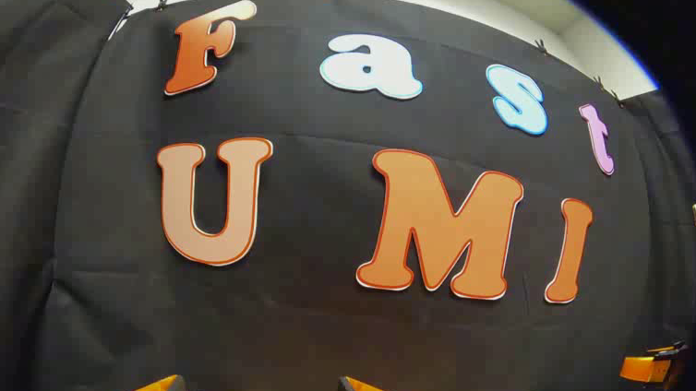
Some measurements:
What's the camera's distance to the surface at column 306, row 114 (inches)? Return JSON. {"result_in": 24.3}
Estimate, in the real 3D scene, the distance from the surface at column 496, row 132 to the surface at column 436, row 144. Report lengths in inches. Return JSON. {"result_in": 6.7}
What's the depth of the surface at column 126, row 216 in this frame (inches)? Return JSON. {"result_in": 21.4}
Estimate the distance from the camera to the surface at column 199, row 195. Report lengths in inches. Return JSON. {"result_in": 23.2}
